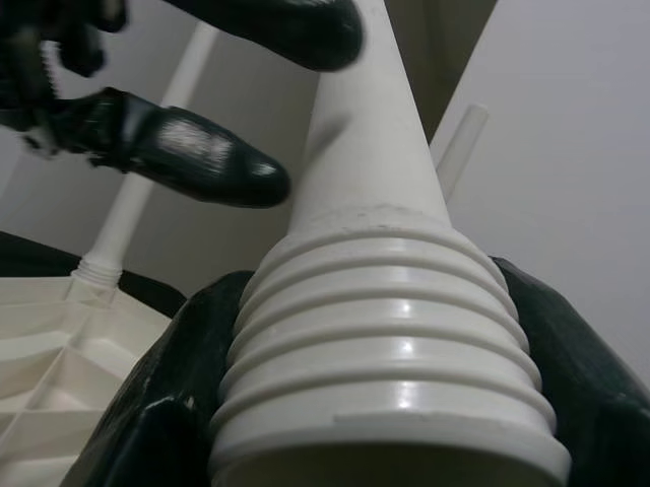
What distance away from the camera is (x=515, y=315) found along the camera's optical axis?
6.9cm

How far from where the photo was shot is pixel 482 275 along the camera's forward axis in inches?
2.49

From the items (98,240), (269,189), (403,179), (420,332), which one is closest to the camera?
(420,332)

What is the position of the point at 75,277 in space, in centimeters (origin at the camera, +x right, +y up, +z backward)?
(-29.5, -4.6, -47.6)

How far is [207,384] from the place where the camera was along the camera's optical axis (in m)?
0.062

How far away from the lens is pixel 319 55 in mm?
92

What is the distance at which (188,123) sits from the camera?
0.124 metres

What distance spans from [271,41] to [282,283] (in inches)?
2.32

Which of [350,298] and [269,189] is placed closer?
[350,298]

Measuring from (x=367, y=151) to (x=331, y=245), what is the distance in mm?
39

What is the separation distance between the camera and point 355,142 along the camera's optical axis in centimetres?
10.1

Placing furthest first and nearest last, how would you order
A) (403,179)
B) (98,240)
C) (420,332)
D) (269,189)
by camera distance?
(98,240) > (269,189) > (403,179) > (420,332)

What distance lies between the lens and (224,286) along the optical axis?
81 millimetres

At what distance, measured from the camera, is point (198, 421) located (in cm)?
5.9

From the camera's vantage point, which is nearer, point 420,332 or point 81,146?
point 420,332

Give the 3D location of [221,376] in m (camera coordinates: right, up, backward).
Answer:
(-0.016, -0.022, -0.064)

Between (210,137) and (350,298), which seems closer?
(350,298)

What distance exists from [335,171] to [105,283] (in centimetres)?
46.9

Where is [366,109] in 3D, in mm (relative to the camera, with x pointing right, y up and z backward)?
(11, 36, -113)

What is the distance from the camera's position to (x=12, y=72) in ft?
0.344

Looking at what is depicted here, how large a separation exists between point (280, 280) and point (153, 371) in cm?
2.3

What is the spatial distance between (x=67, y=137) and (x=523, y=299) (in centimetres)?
12.6
